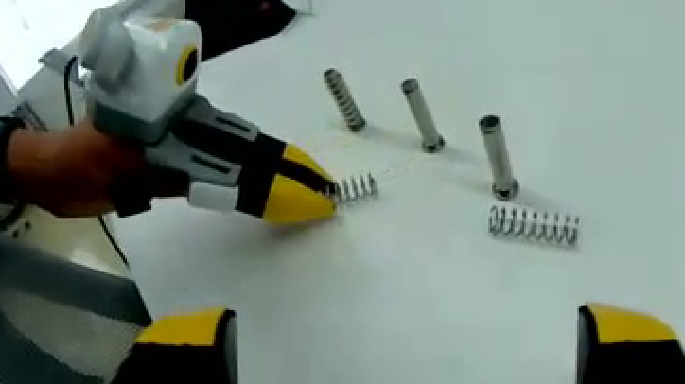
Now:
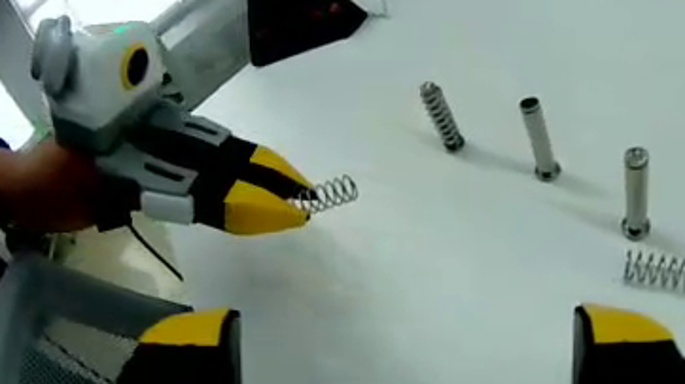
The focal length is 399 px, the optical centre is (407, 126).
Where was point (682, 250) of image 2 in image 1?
[543, 206]
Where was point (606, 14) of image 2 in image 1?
[507, 9]
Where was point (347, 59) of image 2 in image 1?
[274, 55]
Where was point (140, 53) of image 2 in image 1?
moved
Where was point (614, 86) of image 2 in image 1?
[502, 72]
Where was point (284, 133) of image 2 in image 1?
hidden
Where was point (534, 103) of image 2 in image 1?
[414, 83]
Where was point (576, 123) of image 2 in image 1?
[463, 105]
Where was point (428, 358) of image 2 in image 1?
[326, 303]
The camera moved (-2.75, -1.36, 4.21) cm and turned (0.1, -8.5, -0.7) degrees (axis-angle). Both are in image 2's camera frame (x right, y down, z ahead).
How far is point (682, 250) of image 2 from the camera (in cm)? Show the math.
Match in image 1: (543, 206)
Lens distortion: too large to triangulate
Depth ≈ 16.1 cm
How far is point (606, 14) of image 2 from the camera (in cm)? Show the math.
Match in image 1: (507, 9)
Lens distortion: too large to triangulate
Depth ≈ 35.2 cm
